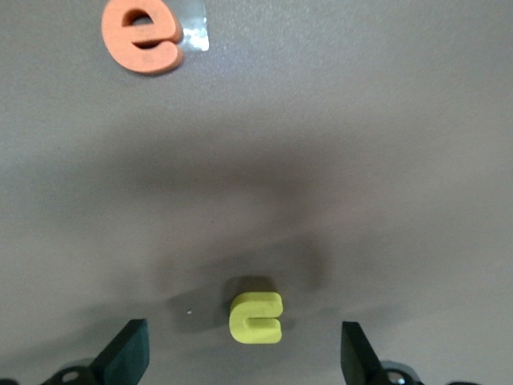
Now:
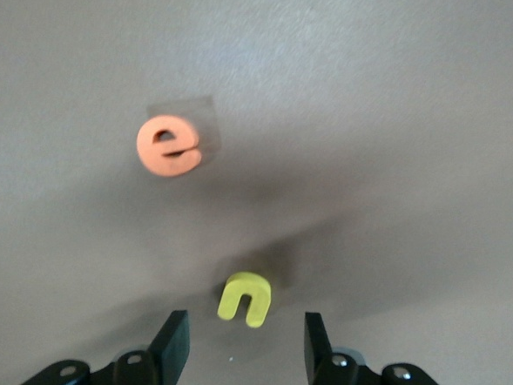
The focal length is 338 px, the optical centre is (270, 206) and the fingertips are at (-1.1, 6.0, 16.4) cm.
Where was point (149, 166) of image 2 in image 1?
[116, 56]
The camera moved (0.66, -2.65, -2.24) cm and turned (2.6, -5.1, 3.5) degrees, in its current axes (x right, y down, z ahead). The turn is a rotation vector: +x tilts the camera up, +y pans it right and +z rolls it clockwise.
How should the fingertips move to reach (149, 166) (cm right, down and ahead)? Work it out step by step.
Match in image 1: (116, 56)
Lens distortion: small
Without the rotation = (116, 56) rotated by (-2.6, 5.1, -3.5) degrees = (146, 87)
Shift in y = 87 - 166 = -79 px
Pixels from centre = 87 - 206 = -119 px
Depth = (focal length × move down - pixels from centre × move ahead) / shift = (338 × (-2.65) - (-119) × (-2.24)) / (-79) = (-895.7 - 266.56) / (-79) = -1162.26 / (-79) = 14.7 cm
Right of the camera = (x - centre x) × depth / focal length = (149 - 270) × 14.7 / 338 = -5.3 cm
Down from the camera = (y - centre y) × depth / focal length = (166 - 206) × 14.7 / 338 = -1.7 cm
Offset = (right, down, depth) - fingertips = (-5.3, -1.7, 14.7) - (-1.1, 6.0, 16.4) = (-4.2, -7.7, -1.7) cm
Would the fingertips close on that exact spot? no
